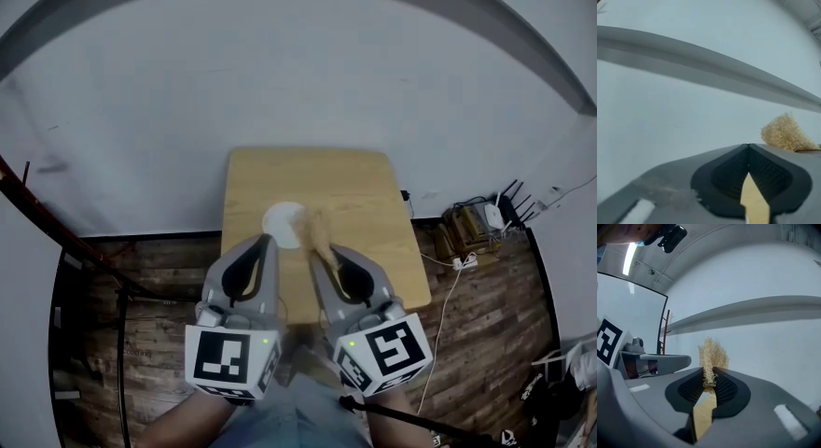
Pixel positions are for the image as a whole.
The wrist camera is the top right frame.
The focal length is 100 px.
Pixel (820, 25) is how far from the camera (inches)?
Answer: around 25.9 inches
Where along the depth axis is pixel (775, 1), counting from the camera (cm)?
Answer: around 70.4 centimetres
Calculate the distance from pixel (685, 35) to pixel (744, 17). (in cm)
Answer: around 52.8 centimetres
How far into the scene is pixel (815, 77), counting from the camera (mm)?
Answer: around 728 millimetres
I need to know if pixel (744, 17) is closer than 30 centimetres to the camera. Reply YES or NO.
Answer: NO
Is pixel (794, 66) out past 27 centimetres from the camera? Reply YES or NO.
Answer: YES
